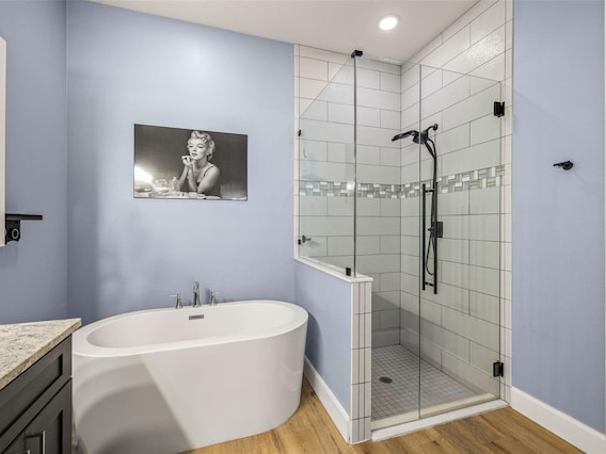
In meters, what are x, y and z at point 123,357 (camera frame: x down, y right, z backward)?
(0.66, -0.90, -1.58)

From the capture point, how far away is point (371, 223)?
6.50 feet

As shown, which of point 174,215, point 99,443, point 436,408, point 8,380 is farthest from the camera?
point 174,215

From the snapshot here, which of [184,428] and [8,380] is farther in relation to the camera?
[184,428]

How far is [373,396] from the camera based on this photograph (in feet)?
6.88

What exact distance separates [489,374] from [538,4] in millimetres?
2323

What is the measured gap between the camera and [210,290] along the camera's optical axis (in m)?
2.57

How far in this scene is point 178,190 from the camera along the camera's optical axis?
8.10 ft

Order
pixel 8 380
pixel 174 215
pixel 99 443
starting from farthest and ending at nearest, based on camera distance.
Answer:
pixel 174 215, pixel 99 443, pixel 8 380

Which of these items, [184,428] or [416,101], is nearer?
[184,428]

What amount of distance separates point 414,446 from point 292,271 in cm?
153

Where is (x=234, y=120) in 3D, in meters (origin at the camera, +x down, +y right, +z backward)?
(-0.89, -0.58, -2.63)

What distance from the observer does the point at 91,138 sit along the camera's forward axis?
229cm

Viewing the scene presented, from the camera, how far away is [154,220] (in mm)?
2431

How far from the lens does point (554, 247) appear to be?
1.73 m

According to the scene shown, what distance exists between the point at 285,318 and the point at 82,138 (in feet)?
6.46

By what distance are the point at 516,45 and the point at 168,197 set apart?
2.62 metres

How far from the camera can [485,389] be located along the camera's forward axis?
2.09m

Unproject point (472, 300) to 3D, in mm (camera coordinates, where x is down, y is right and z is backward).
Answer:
(505, 1171, -2136)

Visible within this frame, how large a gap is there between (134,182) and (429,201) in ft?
7.04

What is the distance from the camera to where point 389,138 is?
2047 mm

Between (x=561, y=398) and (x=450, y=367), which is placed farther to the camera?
(x=450, y=367)

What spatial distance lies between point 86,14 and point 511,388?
3.90 metres
